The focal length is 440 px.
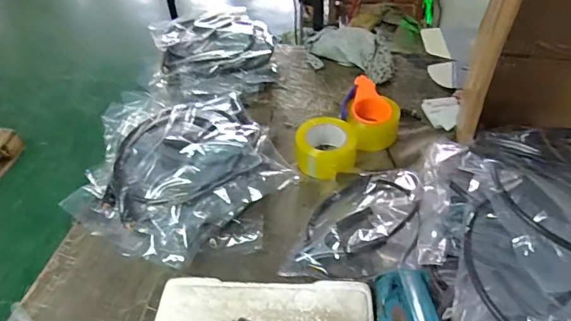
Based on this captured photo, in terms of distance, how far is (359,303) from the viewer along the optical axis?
58.3 cm

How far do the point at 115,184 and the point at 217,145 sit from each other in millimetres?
186

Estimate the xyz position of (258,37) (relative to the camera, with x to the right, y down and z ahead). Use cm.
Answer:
(-6.4, -29.4, 104.2)

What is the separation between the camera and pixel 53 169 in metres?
2.170

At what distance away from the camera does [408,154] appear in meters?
0.893

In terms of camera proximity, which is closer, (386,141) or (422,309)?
(422,309)

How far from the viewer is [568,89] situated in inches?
32.55

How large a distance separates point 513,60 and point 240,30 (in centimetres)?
60.2

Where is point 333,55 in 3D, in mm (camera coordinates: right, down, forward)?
(127, -277, 1144)

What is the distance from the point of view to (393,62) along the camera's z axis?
3.568ft

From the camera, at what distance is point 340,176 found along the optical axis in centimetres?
82.0

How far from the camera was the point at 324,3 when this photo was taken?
2.463 metres

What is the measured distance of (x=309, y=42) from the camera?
3.759ft

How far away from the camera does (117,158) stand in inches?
30.07

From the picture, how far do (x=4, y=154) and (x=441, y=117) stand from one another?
2.107 m

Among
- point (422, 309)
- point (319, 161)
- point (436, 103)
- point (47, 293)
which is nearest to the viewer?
point (422, 309)

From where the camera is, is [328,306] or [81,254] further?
[81,254]

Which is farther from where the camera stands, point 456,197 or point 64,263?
point 64,263

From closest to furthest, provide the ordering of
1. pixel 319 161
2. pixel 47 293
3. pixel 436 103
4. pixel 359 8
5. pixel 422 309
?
pixel 422 309 < pixel 47 293 < pixel 319 161 < pixel 436 103 < pixel 359 8

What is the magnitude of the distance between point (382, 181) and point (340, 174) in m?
0.094

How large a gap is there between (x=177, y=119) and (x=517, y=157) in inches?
22.65

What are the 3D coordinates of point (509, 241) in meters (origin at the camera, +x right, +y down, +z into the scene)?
(0.266, 0.096, 0.516)

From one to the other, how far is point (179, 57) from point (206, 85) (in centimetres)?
11.5
